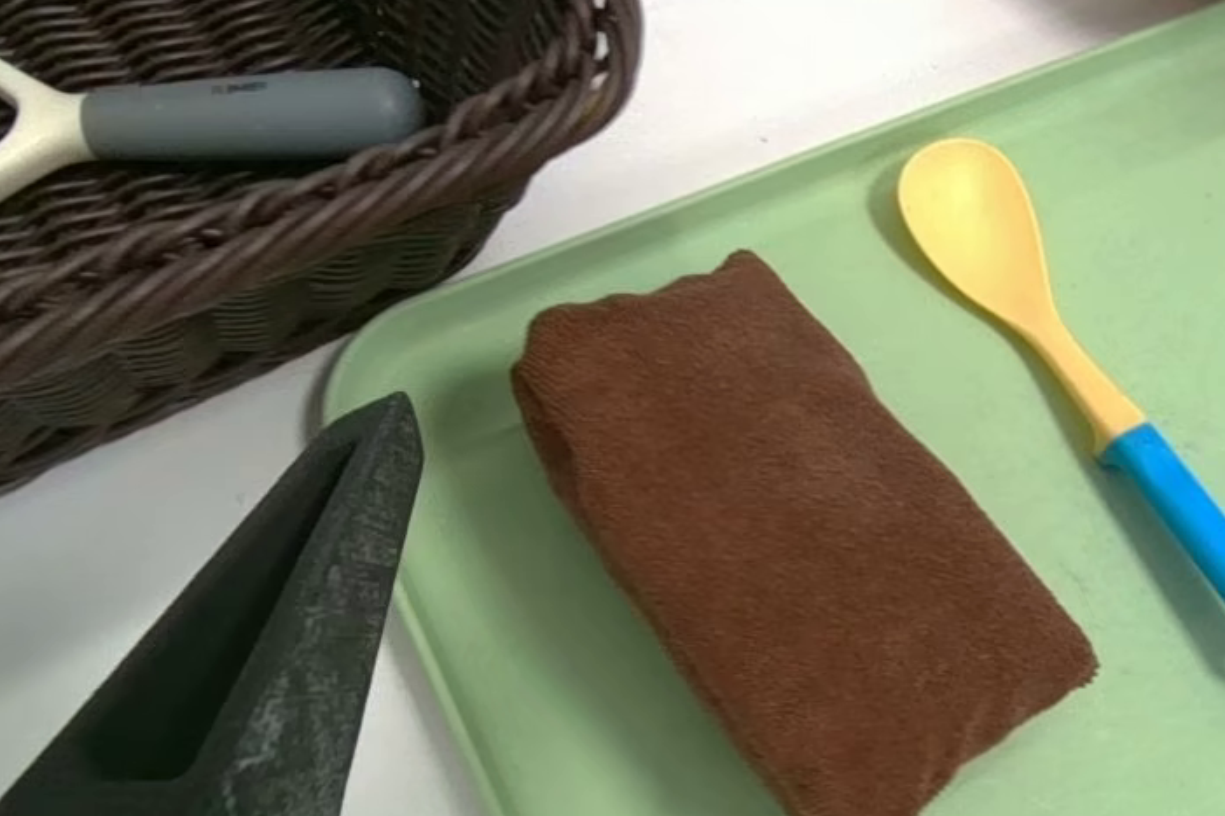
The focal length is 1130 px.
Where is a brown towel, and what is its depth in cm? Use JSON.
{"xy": [871, 636], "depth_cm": 22.9}
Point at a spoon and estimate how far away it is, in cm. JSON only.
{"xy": [963, 200], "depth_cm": 34.3}
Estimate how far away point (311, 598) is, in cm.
8.9
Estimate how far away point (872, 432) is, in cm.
25.4
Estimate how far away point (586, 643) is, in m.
0.280
